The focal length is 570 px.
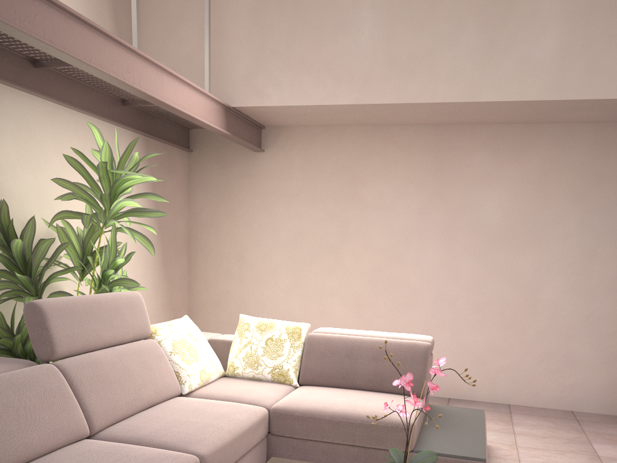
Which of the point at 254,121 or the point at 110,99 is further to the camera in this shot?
the point at 254,121

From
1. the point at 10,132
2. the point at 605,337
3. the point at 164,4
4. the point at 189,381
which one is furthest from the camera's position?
the point at 164,4

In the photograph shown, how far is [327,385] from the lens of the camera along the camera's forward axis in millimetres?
3365

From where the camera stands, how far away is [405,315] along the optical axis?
4893mm

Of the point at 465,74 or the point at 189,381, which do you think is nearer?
the point at 189,381

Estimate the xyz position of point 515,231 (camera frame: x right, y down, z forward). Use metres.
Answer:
(1.67, 0.00, 4.68)

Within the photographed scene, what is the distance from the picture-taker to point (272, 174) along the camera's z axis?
5.30 m

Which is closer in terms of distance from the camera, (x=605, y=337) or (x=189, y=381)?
(x=189, y=381)

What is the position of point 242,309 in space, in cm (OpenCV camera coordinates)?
(-62, 72, 533)

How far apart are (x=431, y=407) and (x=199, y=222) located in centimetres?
291

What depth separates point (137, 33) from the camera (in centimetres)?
354

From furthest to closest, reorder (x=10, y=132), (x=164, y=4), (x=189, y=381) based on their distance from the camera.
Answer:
(x=164, y=4) > (x=10, y=132) > (x=189, y=381)

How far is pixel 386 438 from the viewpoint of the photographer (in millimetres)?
2723

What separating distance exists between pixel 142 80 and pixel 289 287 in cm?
223

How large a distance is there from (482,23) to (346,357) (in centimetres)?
240

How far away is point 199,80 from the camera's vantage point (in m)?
4.76

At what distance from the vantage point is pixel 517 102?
4.14 meters

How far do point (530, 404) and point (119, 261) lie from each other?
11.3ft

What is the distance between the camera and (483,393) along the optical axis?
466 cm

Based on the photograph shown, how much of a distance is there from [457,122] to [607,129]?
111cm

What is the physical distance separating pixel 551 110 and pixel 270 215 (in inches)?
93.7

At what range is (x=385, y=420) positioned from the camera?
2.75 m

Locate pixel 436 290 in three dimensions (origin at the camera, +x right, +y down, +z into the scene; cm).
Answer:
(108, 49, 483)
